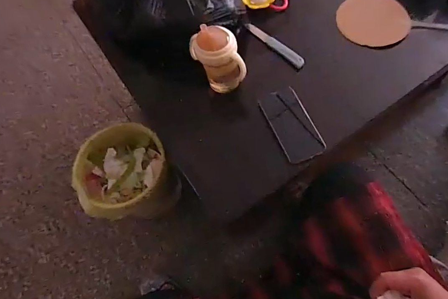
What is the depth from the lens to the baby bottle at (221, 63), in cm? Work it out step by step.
Edges: (200, 25), (238, 86)
True size parallel to the image plane ~ 13.3 cm
Apparent size = sqrt((238 - 200)**2 + (86 - 25)**2) = 72 px
Focal length ~ 310 px
Depth = focal length * true size / apparent size = 310 * 13.3 / 72 = 57.3 cm
